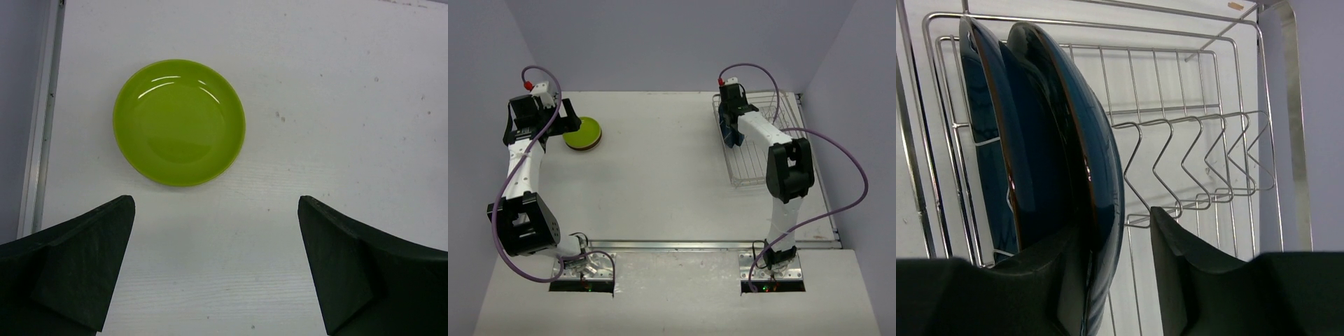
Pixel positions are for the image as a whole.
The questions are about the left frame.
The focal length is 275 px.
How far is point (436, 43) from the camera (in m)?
0.463
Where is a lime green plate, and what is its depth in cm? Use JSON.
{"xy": [180, 122], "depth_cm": 34.9}
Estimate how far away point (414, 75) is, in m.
0.446
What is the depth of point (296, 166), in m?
0.388
